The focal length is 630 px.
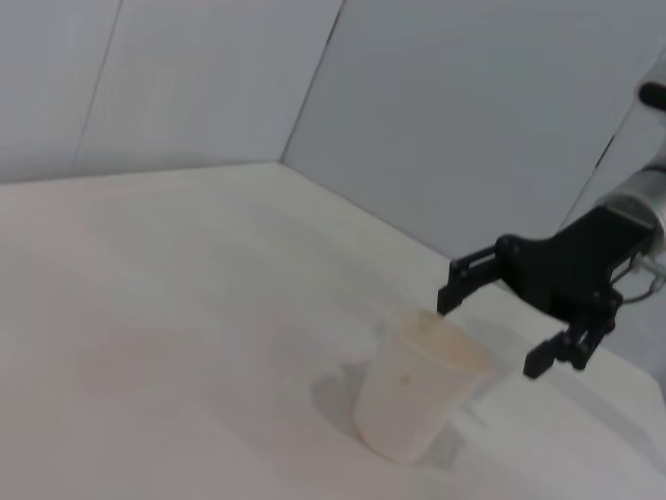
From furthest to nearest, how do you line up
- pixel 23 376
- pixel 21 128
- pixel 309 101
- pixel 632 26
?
pixel 309 101, pixel 632 26, pixel 21 128, pixel 23 376

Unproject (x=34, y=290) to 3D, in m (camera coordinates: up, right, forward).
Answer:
(-0.023, -0.178, 0.392)

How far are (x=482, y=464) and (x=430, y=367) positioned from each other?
120 millimetres

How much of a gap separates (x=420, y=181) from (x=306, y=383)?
0.450 meters

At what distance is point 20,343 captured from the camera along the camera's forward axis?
345mm

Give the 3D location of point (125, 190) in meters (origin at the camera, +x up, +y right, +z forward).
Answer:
(0.058, -0.184, 0.585)

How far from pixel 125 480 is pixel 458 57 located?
2.073 feet

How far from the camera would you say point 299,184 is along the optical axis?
0.849 m

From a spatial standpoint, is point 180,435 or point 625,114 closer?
point 180,435

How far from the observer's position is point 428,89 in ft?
2.585

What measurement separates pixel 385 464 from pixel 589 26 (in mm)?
555

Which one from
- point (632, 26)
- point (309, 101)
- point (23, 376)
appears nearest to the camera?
point (23, 376)

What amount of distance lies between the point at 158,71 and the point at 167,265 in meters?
0.200

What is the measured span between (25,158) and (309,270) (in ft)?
0.856

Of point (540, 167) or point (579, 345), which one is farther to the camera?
point (540, 167)

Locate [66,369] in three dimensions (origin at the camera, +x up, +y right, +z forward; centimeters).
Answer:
(-6.2, -13.9, 34.2)

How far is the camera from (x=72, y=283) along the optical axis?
0.415m

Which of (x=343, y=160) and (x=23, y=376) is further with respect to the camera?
(x=343, y=160)

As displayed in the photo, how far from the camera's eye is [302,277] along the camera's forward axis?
586 millimetres

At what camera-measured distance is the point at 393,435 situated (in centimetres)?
39.9

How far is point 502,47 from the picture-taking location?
2.438ft

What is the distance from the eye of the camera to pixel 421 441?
1.314ft

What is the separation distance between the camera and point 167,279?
47.3 cm
